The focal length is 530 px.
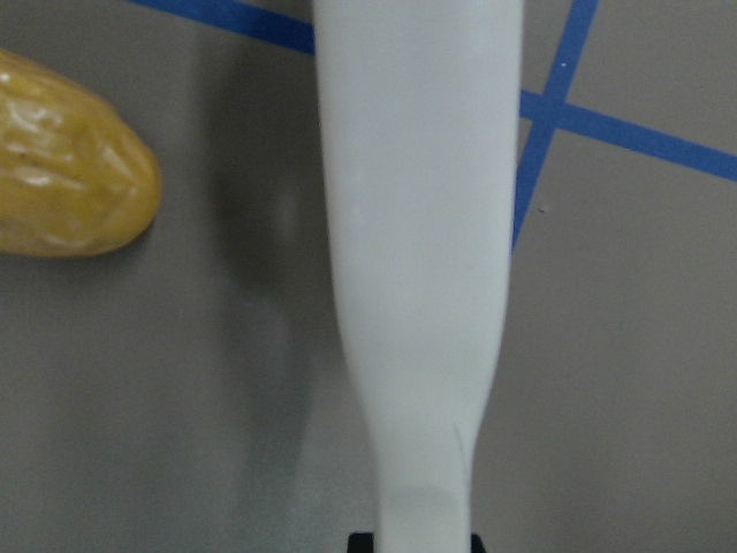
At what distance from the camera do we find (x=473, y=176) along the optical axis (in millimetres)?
98

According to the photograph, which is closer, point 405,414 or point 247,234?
point 405,414

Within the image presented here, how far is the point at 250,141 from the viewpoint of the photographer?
19.3 cm

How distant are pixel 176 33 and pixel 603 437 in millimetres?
253

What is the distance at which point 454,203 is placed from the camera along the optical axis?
98mm

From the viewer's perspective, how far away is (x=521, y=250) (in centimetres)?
22.2

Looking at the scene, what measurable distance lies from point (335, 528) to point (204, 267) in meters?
0.14

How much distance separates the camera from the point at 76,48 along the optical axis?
0.18 meters

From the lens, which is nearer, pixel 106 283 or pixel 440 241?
pixel 440 241

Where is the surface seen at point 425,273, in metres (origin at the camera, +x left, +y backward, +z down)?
(-0.010, -0.100, 0.000)

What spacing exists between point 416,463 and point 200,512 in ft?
0.56

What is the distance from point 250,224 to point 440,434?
123mm

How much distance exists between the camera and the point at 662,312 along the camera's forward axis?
0.24 metres

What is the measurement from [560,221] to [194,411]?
172 mm

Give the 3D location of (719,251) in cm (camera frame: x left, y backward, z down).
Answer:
(-15.6, -23.7, -1.0)

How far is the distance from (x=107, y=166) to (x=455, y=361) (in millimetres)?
126

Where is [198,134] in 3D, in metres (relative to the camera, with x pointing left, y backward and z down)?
(0.061, -0.190, -0.050)

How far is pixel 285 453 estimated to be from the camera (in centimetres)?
23.6

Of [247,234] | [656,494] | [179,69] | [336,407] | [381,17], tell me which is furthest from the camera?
[656,494]

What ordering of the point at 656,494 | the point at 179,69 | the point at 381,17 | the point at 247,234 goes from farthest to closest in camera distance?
the point at 656,494 > the point at 247,234 > the point at 179,69 > the point at 381,17

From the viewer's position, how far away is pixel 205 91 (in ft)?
0.61

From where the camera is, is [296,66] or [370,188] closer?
[370,188]

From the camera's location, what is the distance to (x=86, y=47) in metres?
0.18
